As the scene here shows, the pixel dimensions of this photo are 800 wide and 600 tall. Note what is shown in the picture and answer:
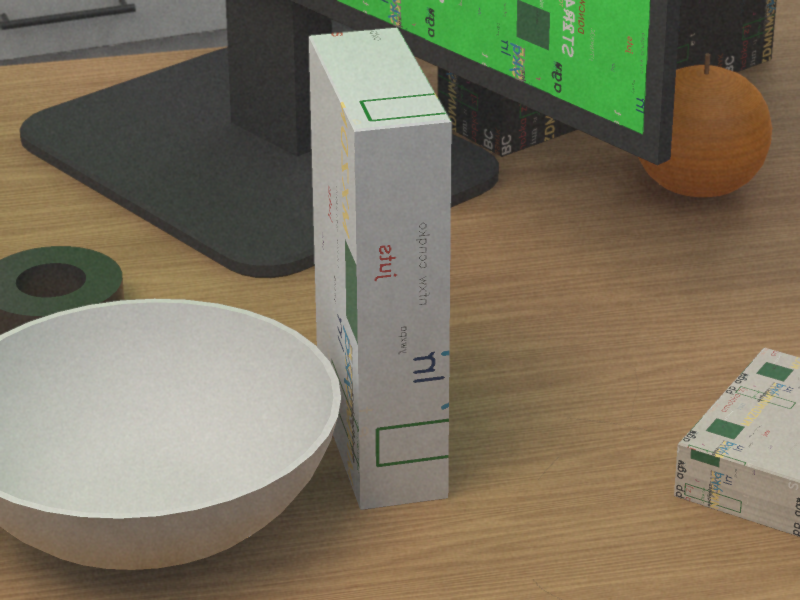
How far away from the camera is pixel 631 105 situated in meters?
0.937

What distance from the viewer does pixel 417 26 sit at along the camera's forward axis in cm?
102.6

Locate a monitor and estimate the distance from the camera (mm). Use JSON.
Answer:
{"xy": [256, 123], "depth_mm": 1170}

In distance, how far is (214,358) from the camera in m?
0.937

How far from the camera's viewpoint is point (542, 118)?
118.0 cm

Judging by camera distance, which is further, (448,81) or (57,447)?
(448,81)

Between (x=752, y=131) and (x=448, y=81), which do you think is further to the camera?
(x=448, y=81)

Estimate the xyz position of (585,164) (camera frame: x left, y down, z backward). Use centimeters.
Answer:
(-9.6, -7.0, -116.6)

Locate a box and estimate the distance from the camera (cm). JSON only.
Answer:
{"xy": [383, 261], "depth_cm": 84.3}

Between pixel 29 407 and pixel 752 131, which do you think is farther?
pixel 752 131

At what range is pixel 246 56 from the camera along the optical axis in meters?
1.156

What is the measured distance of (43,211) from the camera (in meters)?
1.122

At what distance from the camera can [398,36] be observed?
2.910ft

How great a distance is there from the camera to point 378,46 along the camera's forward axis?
0.878m

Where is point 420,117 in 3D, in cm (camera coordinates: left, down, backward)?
(-0.8, -6.7, -82.2)

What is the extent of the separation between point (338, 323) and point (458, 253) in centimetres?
19.5

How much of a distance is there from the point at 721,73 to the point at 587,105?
0.176 meters

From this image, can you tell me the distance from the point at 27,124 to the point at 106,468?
32.3 centimetres

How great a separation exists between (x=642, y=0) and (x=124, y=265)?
301 millimetres
